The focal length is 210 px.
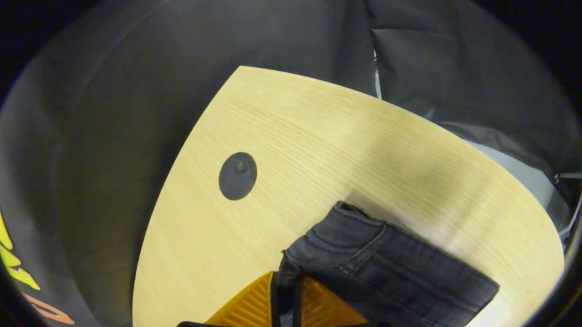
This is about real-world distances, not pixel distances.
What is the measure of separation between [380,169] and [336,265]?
9.0 cm

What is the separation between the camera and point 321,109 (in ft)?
0.64

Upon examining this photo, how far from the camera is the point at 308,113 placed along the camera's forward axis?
20.2 cm

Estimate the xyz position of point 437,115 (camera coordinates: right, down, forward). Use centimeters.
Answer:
(59.0, -24.7, 63.7)

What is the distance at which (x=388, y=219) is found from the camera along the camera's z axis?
13.4 centimetres

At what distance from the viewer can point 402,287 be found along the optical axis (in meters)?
0.10

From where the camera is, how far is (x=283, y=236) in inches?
6.71

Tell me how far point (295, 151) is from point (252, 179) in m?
0.06

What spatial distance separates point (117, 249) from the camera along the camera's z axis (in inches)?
10.17

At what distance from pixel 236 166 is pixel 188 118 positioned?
159 millimetres

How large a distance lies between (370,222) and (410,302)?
7.9cm

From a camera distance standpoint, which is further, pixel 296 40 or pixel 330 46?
pixel 330 46

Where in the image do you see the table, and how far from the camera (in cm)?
(320, 142), 18.5 cm

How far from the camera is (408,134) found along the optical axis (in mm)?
148

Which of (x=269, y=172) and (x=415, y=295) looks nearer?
(x=415, y=295)

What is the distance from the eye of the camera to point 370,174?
0.15 metres

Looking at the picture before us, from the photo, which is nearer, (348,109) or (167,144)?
(348,109)

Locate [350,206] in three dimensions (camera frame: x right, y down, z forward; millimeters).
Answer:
(46, 37, 146)
